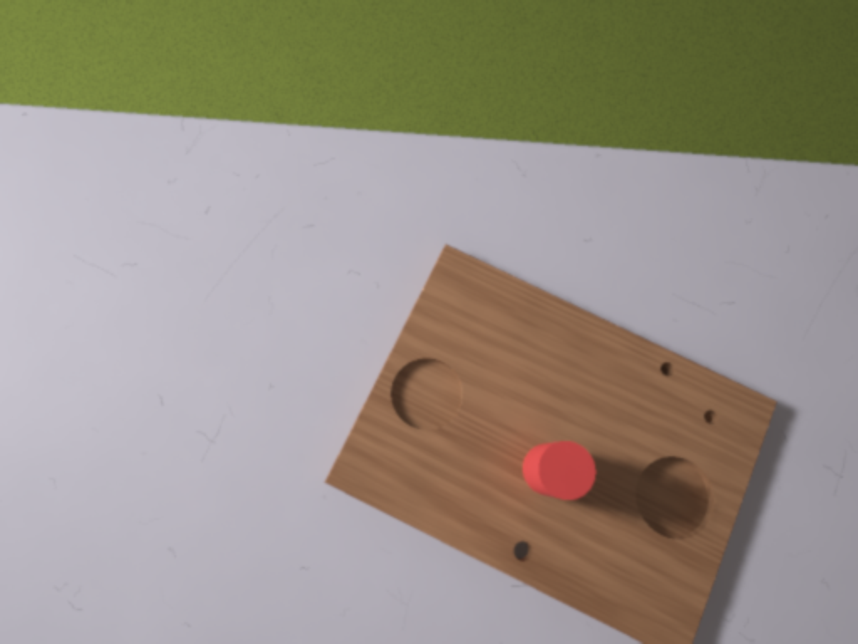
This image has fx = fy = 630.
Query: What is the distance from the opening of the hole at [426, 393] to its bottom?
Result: About 0.4 cm
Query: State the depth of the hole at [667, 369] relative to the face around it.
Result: About 0.8 cm
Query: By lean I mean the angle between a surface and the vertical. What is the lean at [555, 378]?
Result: About 90 deg
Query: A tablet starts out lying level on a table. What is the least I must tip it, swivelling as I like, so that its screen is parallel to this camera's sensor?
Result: About 13 deg
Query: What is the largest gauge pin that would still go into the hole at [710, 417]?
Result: About 0.7 cm
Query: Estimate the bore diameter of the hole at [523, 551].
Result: About 0.9 cm
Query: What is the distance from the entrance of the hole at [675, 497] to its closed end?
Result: About 0.7 cm
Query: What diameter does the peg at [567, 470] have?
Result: About 2.4 cm
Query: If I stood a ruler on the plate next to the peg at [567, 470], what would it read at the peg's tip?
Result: About 3.4 cm
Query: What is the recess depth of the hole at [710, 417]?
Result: About 0.6 cm
